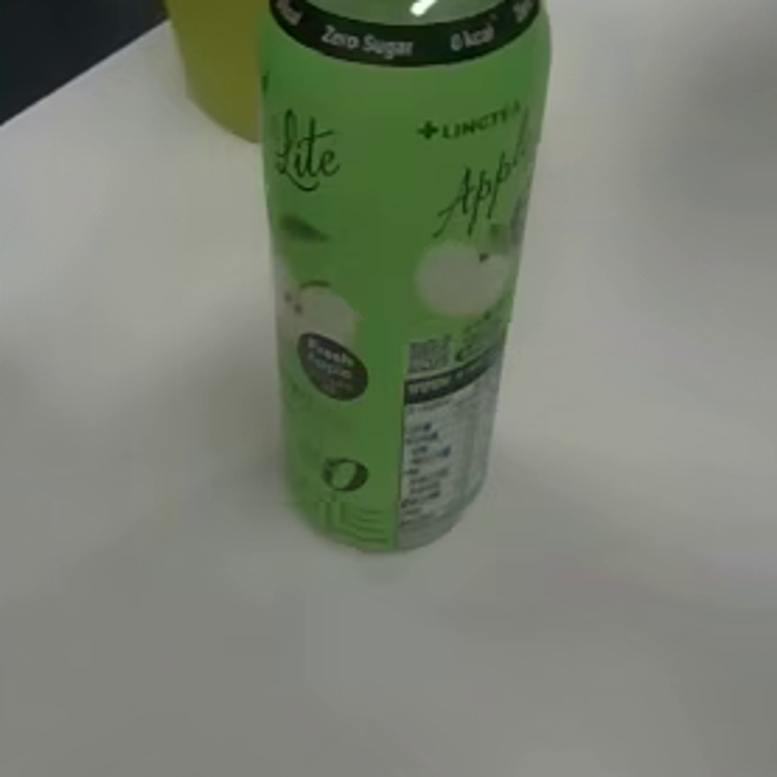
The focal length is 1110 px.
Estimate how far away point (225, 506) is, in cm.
35.3
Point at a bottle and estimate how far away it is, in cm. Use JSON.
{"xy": [402, 88], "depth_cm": 21.3}
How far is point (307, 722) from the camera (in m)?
0.307
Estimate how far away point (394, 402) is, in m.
0.282
